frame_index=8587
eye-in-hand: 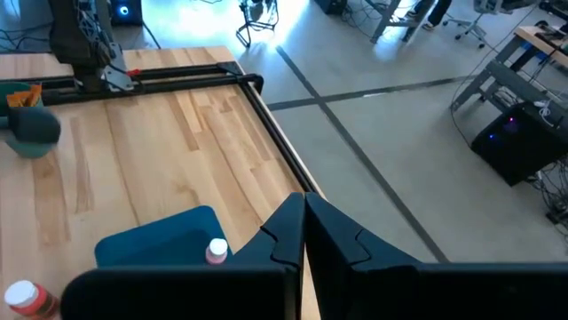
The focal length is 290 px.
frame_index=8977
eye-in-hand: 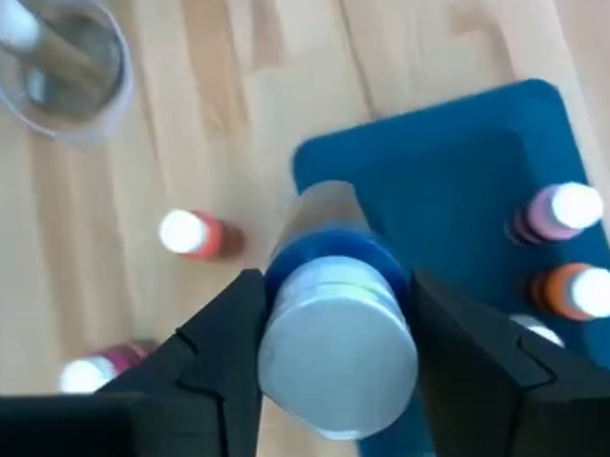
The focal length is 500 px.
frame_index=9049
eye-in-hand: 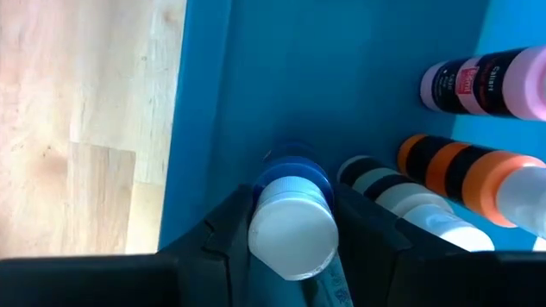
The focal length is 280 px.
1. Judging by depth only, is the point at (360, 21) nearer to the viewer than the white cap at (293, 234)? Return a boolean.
False
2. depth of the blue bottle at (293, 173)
It's roughly 0.10 meters from the lens.
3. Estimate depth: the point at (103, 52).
About 0.17 meters.
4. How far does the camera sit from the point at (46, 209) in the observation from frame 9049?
Its depth is about 0.19 meters.
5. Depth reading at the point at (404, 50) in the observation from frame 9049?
Approximately 0.18 meters.
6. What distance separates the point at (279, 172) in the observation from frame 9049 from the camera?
I'd say 0.10 meters.
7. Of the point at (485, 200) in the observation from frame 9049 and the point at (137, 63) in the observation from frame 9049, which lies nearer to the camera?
It looks like the point at (485, 200) in the observation from frame 9049 is nearer.
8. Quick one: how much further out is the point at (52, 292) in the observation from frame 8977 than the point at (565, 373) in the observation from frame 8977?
0.38 meters, approximately.
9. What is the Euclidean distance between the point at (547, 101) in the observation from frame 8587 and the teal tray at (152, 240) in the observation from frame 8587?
It's about 3.02 meters.
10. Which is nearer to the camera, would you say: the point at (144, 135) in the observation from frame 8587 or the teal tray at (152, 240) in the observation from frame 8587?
That would be the teal tray at (152, 240) in the observation from frame 8587.
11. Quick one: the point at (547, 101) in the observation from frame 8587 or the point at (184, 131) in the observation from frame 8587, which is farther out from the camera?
The point at (547, 101) in the observation from frame 8587 sits farther back.
